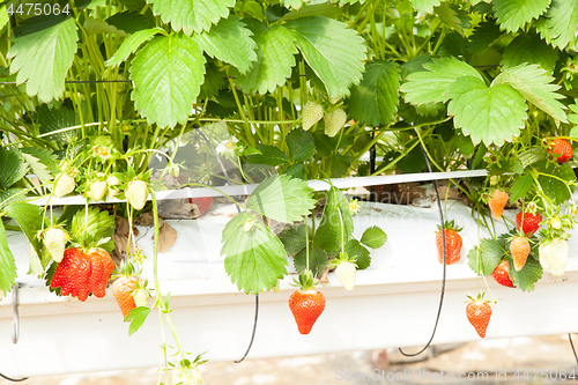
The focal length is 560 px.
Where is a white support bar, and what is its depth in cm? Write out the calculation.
Pixel: (251, 187)
Edges: (29, 201), (487, 174)
Span in pixels = sqrt((487 - 29)^2 + (201 - 174)^2) = 459 px
Real span: about 44.1 cm
Depth = focal length * real span / span in pixels = 560 * 44.1 / 459 = 53.8 cm
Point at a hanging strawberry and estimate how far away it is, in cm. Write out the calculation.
Pixel: (306, 303)
Edges: (305, 333), (308, 271)
Span in pixels = sqrt((308 - 305)^2 + (333 - 271)^2) = 62 px
Real span: about 5.6 cm
Depth = focal length * real span / span in pixels = 560 * 5.6 / 62 = 50.6 cm
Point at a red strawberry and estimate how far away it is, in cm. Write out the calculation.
Pixel: (73, 274)
Edges: (73, 247), (73, 296)
Span in pixels = 296 - 247 = 49 px
Real span: about 4.0 cm
Depth = focal length * real span / span in pixels = 560 * 4.0 / 49 = 45.7 cm
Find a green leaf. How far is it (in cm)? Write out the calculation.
Pixel: (167, 79)
Edges: (157, 124), (177, 35)
Span in pixels = sqrt((177 - 157)^2 + (124 - 35)^2) = 91 px
Real span: about 6.8 cm
Depth = focal length * real span / span in pixels = 560 * 6.8 / 91 = 41.8 cm
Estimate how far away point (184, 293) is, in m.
0.516
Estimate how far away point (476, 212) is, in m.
0.631
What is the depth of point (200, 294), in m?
0.522
